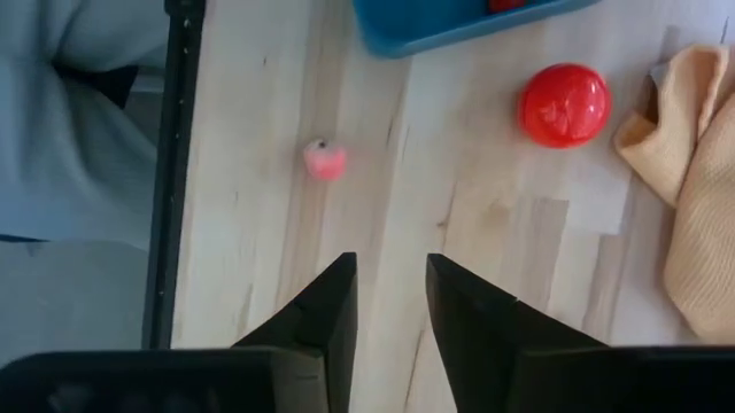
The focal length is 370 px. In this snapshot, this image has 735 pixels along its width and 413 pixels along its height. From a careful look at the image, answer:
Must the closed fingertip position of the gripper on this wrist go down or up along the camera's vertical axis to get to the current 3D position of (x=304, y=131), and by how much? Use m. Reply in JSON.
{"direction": "up", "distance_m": 0.070}

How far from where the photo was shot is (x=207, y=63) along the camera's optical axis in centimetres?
24.8

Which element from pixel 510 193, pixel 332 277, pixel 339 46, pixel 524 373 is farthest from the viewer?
pixel 510 193

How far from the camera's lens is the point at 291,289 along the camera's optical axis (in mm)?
272

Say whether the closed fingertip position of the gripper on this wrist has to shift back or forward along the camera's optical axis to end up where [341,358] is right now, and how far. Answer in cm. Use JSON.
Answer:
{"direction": "back", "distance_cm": 3.8}

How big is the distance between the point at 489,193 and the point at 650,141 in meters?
0.11

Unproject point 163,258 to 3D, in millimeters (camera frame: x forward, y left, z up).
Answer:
(264, 142, -37)

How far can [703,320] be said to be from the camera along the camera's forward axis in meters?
0.27

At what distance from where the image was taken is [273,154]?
0.850ft

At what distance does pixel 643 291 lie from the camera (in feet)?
0.95

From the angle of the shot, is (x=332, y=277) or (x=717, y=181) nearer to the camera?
(x=332, y=277)

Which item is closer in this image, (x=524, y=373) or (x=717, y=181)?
(x=524, y=373)

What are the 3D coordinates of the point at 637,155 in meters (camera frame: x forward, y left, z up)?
(0.253, -0.187, 0.034)

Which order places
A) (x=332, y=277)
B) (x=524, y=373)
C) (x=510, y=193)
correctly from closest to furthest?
1. (x=524, y=373)
2. (x=332, y=277)
3. (x=510, y=193)

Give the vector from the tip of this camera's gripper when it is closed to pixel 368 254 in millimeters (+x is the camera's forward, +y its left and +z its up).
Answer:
(163, 8, -16)

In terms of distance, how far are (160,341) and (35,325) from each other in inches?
43.51

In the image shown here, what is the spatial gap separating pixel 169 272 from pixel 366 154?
0.16 m

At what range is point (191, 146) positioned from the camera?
255 mm

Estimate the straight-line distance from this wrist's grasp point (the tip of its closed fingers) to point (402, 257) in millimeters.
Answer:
167

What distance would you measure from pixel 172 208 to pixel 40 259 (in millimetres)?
1064

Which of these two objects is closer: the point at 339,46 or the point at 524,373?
the point at 524,373

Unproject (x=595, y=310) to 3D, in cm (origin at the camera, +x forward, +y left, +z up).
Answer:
(29.0, -18.0, -8.1)

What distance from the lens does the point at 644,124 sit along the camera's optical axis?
0.866 ft

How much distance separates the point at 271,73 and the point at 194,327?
19.0 centimetres

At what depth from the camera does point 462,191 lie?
0.27 meters

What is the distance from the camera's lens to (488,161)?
269 millimetres

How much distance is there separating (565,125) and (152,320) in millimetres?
312
